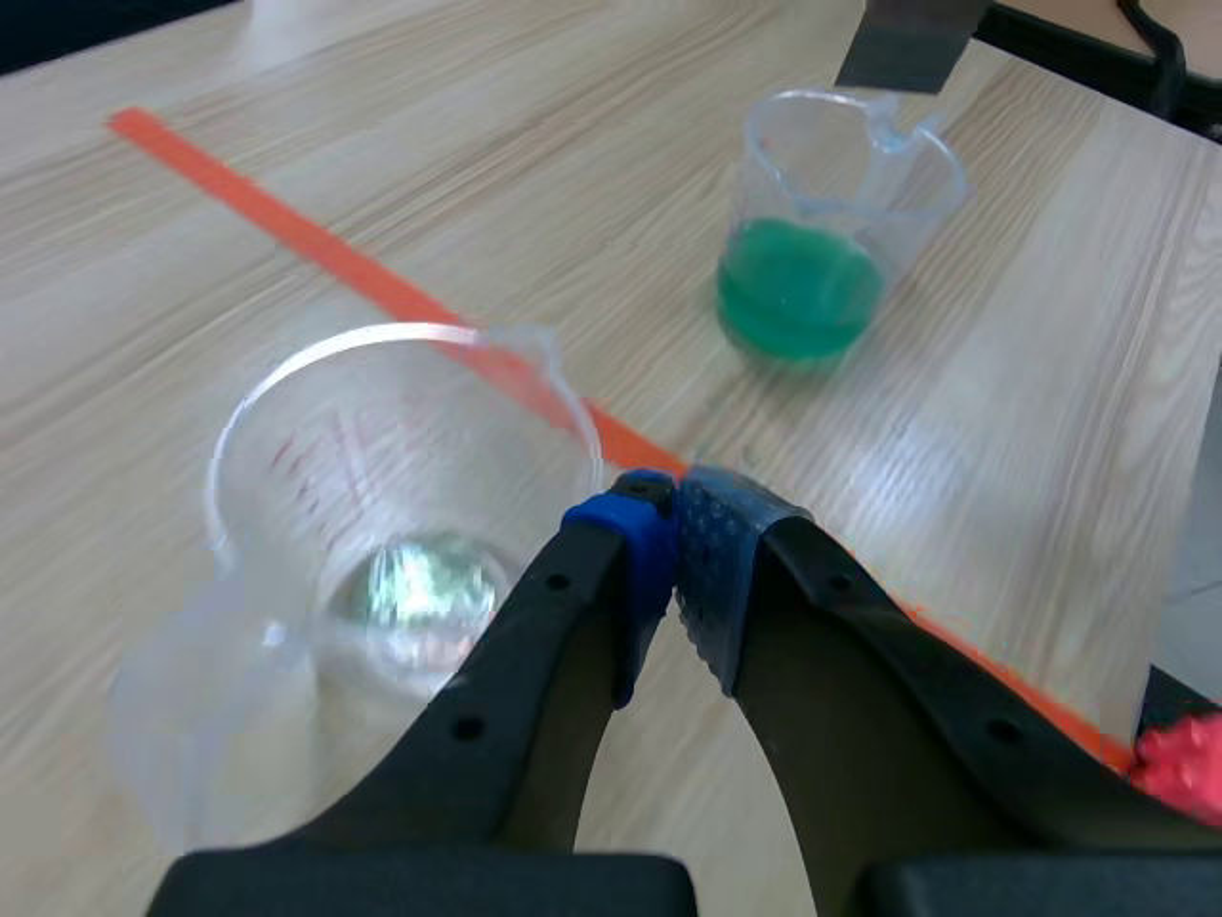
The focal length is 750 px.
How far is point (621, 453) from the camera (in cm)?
30.4
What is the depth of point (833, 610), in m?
0.085
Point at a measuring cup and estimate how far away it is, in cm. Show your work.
Pixel: (783, 300)
Edge pixels: (819, 356), (868, 101)
Span in the image = sqrt((868 - 819)**2 + (356 - 101)**2) = 260 px
Actual span ~ 11.2 cm
Depth = focal length * actual span / span in the image = 750 * 11.2 / 260 = 32.3 cm
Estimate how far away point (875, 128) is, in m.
0.328
